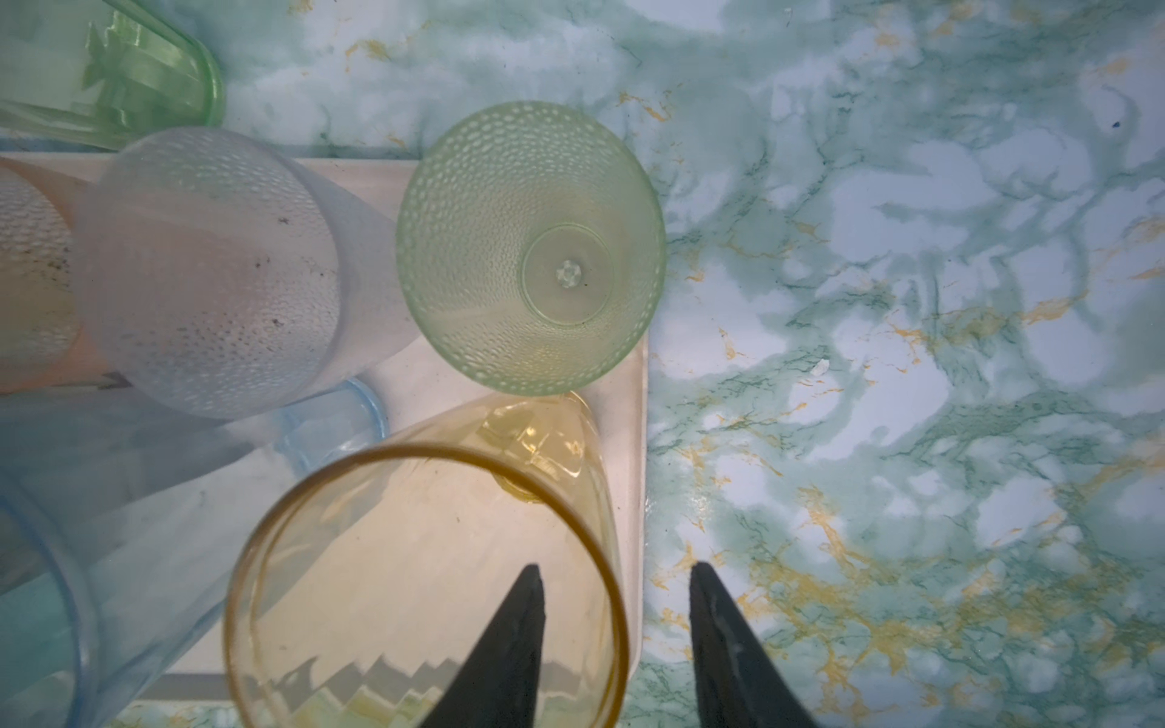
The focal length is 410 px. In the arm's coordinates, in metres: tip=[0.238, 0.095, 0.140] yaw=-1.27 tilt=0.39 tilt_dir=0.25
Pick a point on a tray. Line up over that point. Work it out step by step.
Tray: at (627, 472)
Going straight down, the gripper lands at: (610, 584)
Gap right in the image: about 0.011 m
Gap up in the image: about -0.020 m, after correcting for the viewing angle (in raw pixels, the point is above the landing spot)
Image right, in the arm's axes = (cos(yaw), sin(yaw)) = (cos(-1.27), sin(-1.27)) = (0.296, -0.955)
Image up, in the arm's axes = (-sin(yaw), cos(yaw)) = (0.955, 0.296)
Move = gap right * image right + gap up * image up = 0.011 * (0.296, -0.955) + (-0.020) * (0.955, 0.296) = (-0.016, -0.016) m
Goal = tip + move = (0.238, 0.095) + (-0.016, -0.016) = (0.222, 0.079) m
Distance to move = sqrt((-0.016)^2 + (-0.016)^2) = 0.023 m
Lined up already (within 0.02 m)? 0.023 >= 0.02, so no
